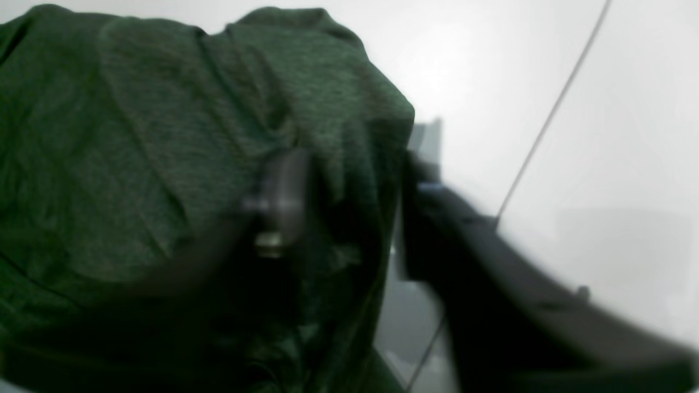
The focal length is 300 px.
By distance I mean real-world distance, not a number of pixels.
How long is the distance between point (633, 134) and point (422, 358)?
13.0 cm

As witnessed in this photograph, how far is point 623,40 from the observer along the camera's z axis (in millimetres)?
101

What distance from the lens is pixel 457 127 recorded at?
119 mm

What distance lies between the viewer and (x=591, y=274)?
0.124 metres

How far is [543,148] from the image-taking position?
0.376 ft

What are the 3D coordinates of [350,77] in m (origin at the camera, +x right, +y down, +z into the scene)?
(0.000, -0.042, 0.106)

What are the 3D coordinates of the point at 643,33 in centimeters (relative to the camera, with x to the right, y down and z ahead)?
(9.9, -5.5, 9.9)

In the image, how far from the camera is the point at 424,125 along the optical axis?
4.74 inches

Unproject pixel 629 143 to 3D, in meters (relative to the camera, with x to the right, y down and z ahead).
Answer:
(0.102, -0.020, 0.108)

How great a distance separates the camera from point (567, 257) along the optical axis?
12.4 cm

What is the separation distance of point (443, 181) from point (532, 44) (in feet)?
0.190

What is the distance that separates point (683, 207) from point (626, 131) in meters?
0.037

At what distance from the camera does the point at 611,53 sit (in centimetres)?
10.2

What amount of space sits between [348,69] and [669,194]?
0.419ft

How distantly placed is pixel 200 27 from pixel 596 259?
0.188 m

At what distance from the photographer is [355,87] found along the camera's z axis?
105 mm

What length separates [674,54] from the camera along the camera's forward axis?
0.099m

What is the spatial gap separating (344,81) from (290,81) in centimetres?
2.0
